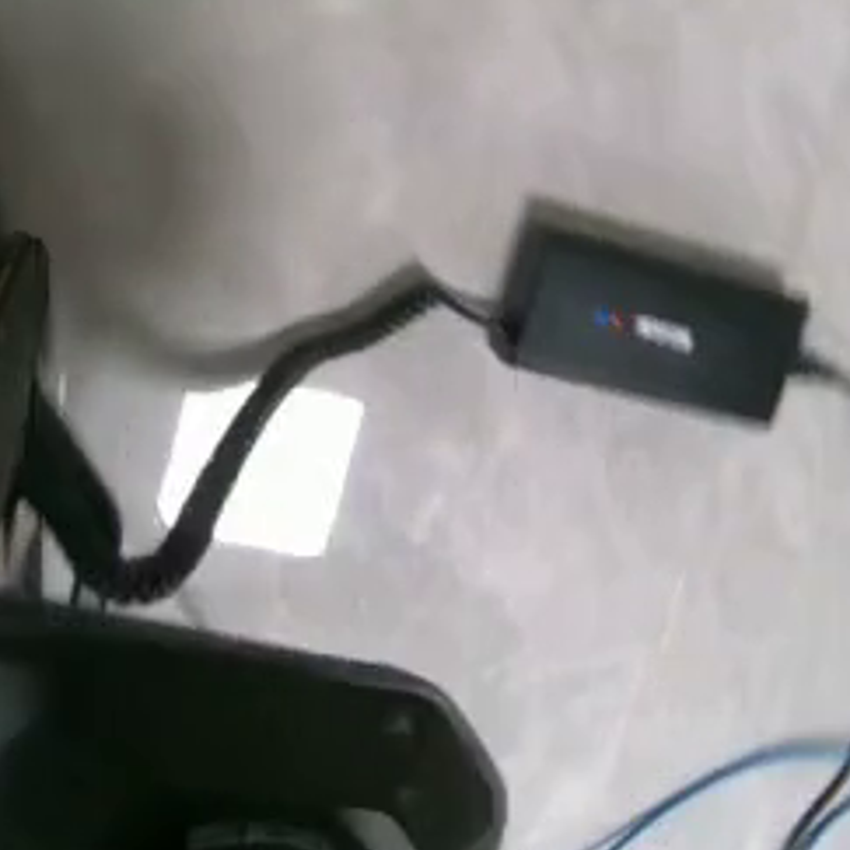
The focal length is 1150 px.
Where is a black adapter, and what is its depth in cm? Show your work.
Location: (634, 320)
Opposite edges: (509, 286), (799, 350)
Size in pixels = √((799 - 509)² + (350 - 286)²) = 297 px
True size ≈ 21.9 cm
Distance from the camera = focal length · true size / size in pixels = 1150 · 21.9 / 297 = 84.8 cm
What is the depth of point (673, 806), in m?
0.910
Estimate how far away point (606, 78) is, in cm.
78.5
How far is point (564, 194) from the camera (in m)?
0.791
